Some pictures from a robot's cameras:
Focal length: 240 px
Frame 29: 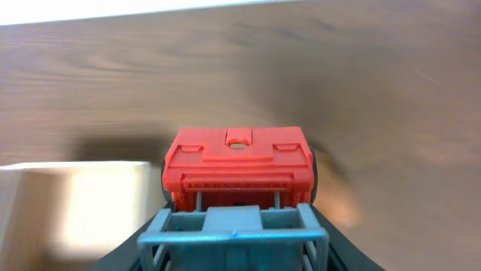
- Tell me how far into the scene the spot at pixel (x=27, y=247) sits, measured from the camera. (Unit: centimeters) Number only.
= 34.9
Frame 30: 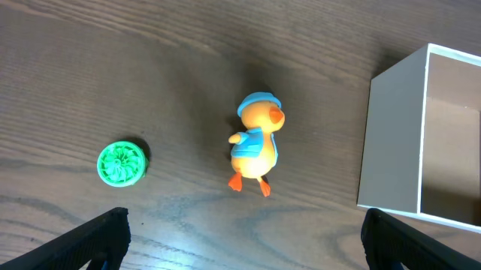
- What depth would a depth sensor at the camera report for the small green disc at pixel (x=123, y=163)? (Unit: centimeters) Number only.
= 27.6
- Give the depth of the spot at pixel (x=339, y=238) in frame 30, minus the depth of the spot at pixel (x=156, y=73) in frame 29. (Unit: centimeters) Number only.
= -15.0
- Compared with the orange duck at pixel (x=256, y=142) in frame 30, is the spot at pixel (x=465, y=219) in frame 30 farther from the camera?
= Yep.
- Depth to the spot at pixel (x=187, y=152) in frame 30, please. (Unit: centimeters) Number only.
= 31.1
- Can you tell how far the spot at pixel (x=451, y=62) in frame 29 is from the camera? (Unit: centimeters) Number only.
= 43.1
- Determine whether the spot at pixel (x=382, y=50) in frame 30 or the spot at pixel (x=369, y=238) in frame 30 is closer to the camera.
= spot at pixel (x=369, y=238) in frame 30
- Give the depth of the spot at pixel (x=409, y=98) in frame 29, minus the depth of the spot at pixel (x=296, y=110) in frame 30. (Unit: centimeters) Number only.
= 7.8
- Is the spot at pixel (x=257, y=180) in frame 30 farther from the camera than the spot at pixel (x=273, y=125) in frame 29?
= Nope.
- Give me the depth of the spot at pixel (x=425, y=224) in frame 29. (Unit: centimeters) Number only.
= 36.4
